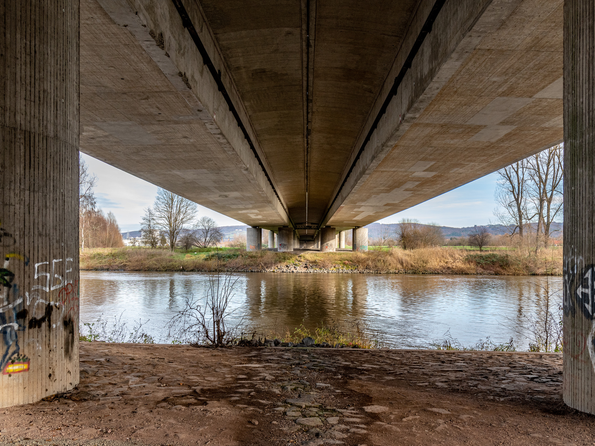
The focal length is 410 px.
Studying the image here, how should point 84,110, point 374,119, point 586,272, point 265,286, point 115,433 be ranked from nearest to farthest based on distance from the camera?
point 115,433 → point 586,272 → point 84,110 → point 374,119 → point 265,286

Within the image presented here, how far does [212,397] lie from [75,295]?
202cm

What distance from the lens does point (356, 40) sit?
785 cm

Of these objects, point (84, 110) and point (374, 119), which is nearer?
point (84, 110)

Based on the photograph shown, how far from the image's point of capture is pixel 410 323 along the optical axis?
45.4 feet

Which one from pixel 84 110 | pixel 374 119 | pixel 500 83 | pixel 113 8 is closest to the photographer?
pixel 113 8

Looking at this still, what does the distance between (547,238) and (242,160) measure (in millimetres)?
33493

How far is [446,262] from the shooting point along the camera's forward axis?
35.9 meters

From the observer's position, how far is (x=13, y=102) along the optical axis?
4.16 meters

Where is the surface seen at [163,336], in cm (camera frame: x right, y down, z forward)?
(-357, 303, 1099)

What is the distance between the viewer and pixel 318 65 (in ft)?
28.9

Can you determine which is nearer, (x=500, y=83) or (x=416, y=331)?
(x=500, y=83)

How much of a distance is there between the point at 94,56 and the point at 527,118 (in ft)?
29.5

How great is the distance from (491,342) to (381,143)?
603 cm

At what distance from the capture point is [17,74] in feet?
13.7

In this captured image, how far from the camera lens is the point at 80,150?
13623mm

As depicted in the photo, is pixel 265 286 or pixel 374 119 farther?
pixel 265 286

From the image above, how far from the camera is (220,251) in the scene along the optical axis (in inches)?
1901

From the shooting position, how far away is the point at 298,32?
7629mm

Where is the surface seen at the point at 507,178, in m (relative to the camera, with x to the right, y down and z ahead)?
(20.50, -4.38, 39.83)

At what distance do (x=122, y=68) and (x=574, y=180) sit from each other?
6.61 meters

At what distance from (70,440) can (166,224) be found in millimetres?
53272

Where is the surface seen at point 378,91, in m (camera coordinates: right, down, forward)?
(1.94, -3.17, 9.82)
